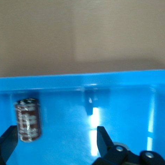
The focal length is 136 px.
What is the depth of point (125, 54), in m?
0.164
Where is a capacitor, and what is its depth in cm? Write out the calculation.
Location: (27, 119)
Edge pixels: (25, 98), (31, 141)
Size in pixels = √((31 − 25)² + (141 − 98)²) = 43 px
Real size ≈ 5.3 cm
Depth = focal length × real size / size in pixels = 136 × 5.3 / 43 = 16.8 cm
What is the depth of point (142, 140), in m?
0.181
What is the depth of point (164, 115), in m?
0.163
